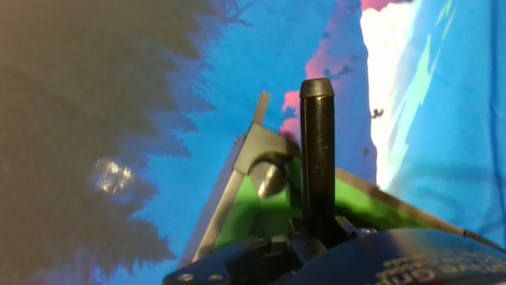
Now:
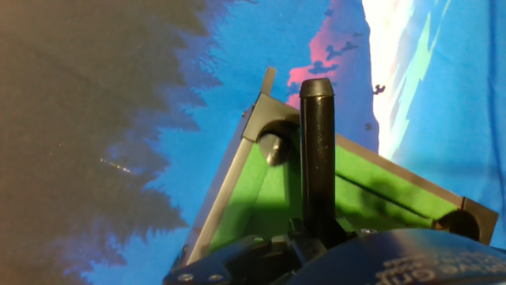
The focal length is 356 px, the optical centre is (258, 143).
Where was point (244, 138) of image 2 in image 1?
[236, 169]
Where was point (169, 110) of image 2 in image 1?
[159, 136]
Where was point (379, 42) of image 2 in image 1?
[377, 65]
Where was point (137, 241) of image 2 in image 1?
[123, 273]
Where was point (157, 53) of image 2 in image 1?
[148, 77]
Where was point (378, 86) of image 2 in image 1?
[376, 110]
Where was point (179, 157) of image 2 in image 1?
[169, 185]
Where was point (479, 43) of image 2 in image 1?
[480, 66]
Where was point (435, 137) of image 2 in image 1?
[435, 162]
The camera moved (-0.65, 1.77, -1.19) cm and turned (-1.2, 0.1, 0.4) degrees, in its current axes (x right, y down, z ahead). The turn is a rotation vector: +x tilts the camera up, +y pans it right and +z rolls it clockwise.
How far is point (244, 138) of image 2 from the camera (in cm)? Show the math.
In image 1: (236, 169)
Lens distortion: small
With the camera's turn undone = (236, 169) rotated by (1.2, -0.1, -0.4) degrees = (236, 162)
Parallax in y = 162 - 138 = 24 px
Pixels from centre = 162 - 143 = 19 px
Depth = (focal length * move down - pixels from centre * move ahead) / parallax = (356 * 1.77 - 19 * (-1.19)) / 24 = (630.12 - (-22.61)) / 24 = 652.73 / 24 = 27.2 cm
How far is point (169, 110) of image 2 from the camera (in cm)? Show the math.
In image 1: (159, 136)
Lens distortion: small
With the camera's turn undone = (159, 136) rotated by (1.2, -0.1, -0.4) degrees = (158, 129)
Parallax in y = 129 - 110 = 19 px
Pixels from centre = 129 - 143 = -14 px
Depth = (focal length * move down - pixels from centre * move ahead) / parallax = (356 * 1.77 - (-14) * (-1.19)) / 19 = (630.12 - 16.66) / 19 = 613.46 / 19 = 32.3 cm
